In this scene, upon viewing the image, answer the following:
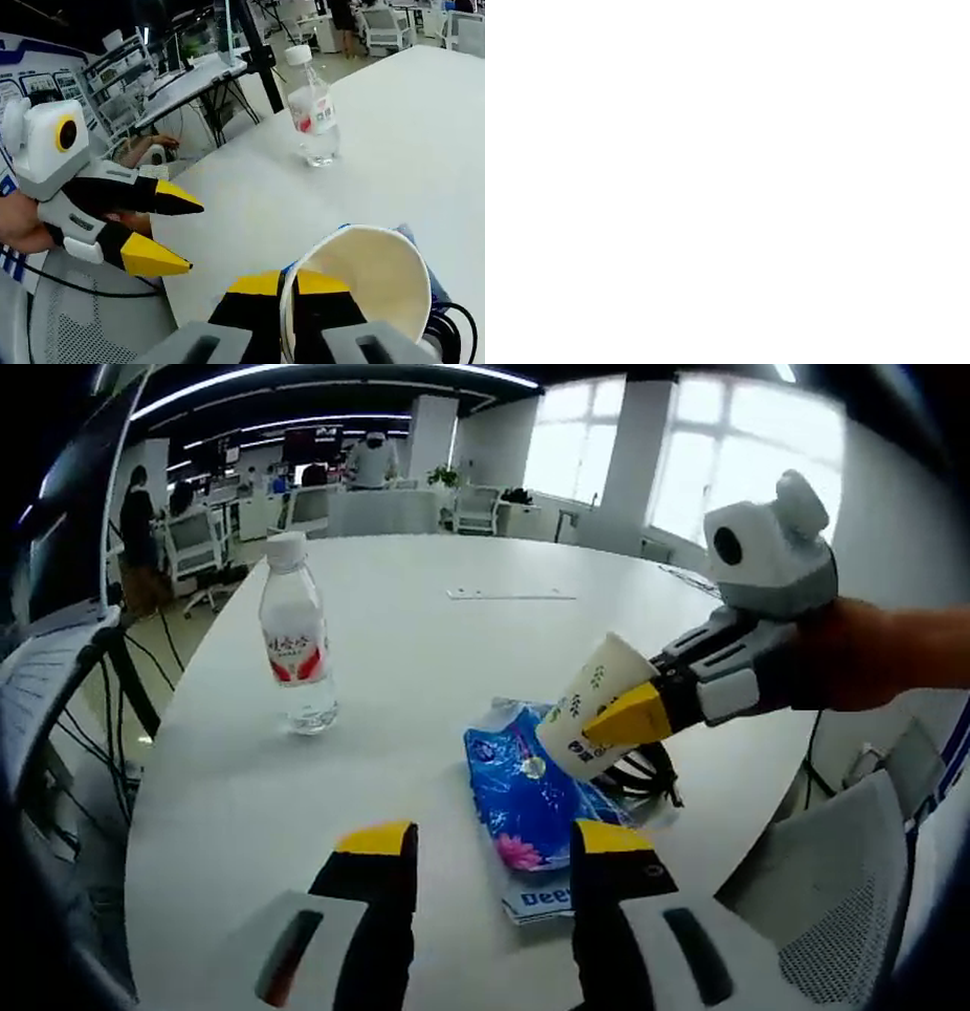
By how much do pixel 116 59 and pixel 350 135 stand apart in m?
4.244

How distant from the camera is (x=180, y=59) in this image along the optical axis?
3.739ft

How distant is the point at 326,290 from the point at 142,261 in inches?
4.44

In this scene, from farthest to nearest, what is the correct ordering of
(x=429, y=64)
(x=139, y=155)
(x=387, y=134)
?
(x=139, y=155)
(x=429, y=64)
(x=387, y=134)

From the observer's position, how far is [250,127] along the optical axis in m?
0.816

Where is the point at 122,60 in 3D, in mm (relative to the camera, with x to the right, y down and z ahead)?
(-2289, -2096, 3126)

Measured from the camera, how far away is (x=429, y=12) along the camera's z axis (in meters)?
2.379

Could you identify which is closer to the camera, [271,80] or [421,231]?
[421,231]

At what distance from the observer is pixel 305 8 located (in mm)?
3590

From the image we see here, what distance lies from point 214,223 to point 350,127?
287 mm

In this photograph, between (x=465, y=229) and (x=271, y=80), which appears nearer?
(x=465, y=229)

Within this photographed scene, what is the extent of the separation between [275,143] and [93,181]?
322 millimetres

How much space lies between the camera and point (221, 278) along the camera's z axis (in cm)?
24.7

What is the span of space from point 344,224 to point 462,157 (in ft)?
0.712

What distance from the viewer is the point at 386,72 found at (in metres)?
0.480

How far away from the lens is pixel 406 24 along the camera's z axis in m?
1.870

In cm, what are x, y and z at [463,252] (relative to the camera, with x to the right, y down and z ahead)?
(21.9, 7.9, 13.1)

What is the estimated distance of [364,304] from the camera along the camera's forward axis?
10.9 centimetres

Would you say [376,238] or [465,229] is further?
[465,229]

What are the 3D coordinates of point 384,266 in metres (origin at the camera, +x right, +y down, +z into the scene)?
(0.077, 0.049, 0.099)

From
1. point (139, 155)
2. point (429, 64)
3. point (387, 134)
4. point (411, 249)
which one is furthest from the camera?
point (139, 155)

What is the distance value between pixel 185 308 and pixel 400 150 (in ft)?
1.212

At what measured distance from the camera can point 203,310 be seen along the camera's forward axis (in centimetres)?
22.3
